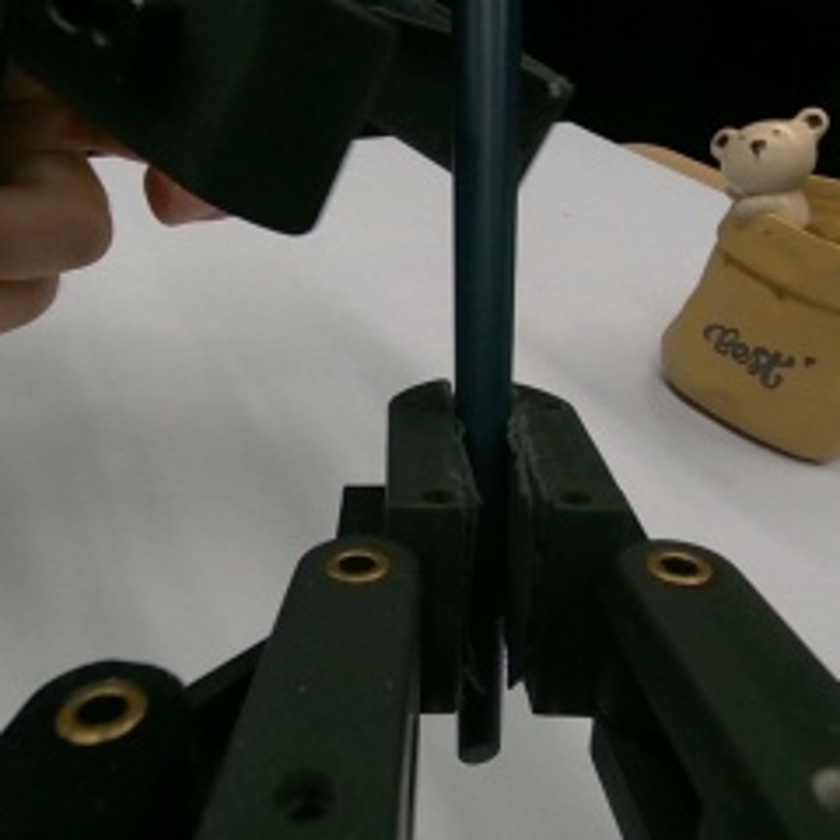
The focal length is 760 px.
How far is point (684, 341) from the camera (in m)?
0.281
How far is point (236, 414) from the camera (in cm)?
26.2
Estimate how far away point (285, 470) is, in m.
0.241
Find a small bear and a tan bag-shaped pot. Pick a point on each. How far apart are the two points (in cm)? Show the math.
Small bear: at (768, 148), depth ≈ 23.6 cm
Tan bag-shaped pot: at (799, 334), depth ≈ 24.3 cm
Gap in the image plane ≈ 5.9 cm
Depth gap = 24.3 − 23.6 = 0.7 cm
Straight-line distance = √(gap in the image plane² + depth gap²) = √(5.9² + 0.7²) = 5.9 cm
